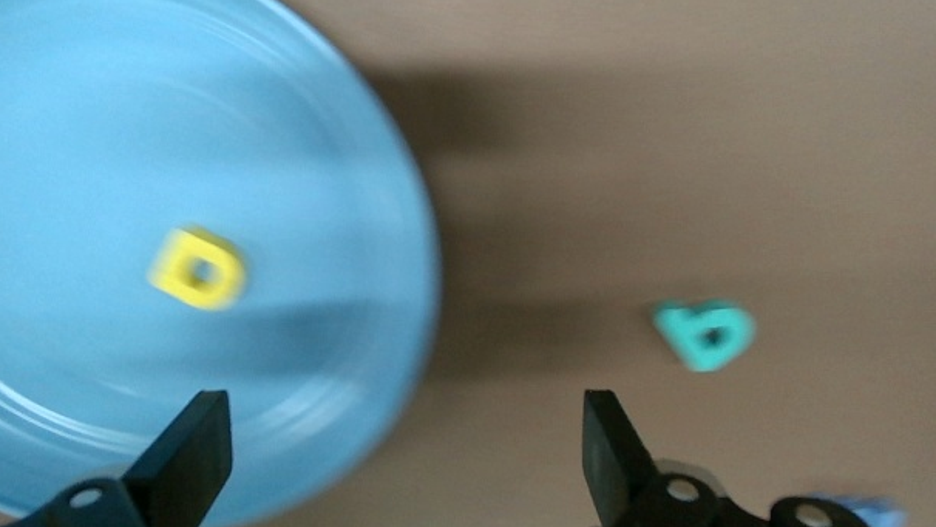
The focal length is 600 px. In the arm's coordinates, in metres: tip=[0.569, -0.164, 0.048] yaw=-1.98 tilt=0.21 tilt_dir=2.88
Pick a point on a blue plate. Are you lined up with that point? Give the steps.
Blue plate: pixel (138, 96)
Where the gripper would land: (411, 347)
Offset right in the picture ~ -0.083 m
Offset up in the picture ~ 0.078 m
Picture right, in the arm's axes = (cos(yaw), sin(yaw)) = (cos(-1.98), sin(-1.98)) = (-0.398, -0.917)
Picture up, in the arm's axes = (-sin(yaw), cos(yaw)) = (0.917, -0.398)
Move = offset right * picture right + offset up * picture up = -0.083 * (-0.398, -0.917) + 0.078 * (0.917, -0.398) = (0.105, 0.045) m
Target = tip + move = (0.569, -0.164) + (0.105, 0.045) = (0.674, -0.119) m
Length of the move = sqrt(0.105**2 + 0.045**2) = 0.114 m
Lined up (within 0.02 m)? 0.114 >= 0.02, so no
